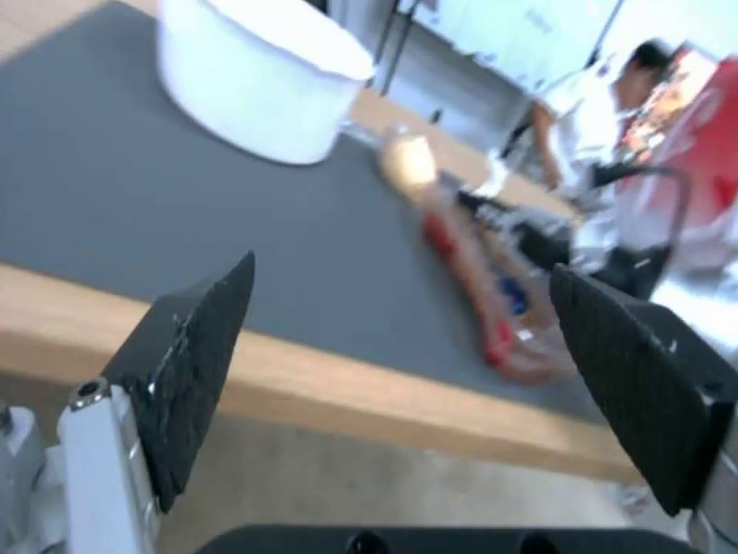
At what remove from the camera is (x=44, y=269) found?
0.687 feet

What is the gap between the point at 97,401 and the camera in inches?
2.82

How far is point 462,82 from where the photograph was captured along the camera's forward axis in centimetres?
308.7

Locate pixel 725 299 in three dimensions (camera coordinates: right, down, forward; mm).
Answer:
(386, 18, 411)

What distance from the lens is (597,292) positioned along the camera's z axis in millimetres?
105

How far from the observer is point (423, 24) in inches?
107.24

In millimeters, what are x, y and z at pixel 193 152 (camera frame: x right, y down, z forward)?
(-155, -83, 340)

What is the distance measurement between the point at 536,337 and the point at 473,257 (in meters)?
0.085

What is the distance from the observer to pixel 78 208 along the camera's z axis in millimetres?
243

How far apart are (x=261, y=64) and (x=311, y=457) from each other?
97.2cm

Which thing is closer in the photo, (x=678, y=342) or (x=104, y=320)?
(x=678, y=342)

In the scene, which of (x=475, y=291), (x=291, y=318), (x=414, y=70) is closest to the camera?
(x=291, y=318)

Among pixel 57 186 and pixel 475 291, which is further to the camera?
pixel 475 291

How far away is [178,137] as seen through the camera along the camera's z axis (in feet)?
1.132

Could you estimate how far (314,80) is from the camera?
1.181 ft

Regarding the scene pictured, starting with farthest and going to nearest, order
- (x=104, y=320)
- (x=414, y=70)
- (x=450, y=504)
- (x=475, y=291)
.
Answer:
(x=414, y=70) > (x=450, y=504) > (x=475, y=291) > (x=104, y=320)

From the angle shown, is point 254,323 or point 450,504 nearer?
point 254,323

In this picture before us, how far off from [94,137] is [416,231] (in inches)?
12.16

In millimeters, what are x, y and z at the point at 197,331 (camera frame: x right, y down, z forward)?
(-41, 10, 92)

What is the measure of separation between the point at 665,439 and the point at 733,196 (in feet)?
1.493

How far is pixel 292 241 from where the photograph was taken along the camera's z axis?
326 mm

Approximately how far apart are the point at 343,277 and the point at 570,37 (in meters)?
3.442

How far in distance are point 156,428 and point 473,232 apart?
0.403m
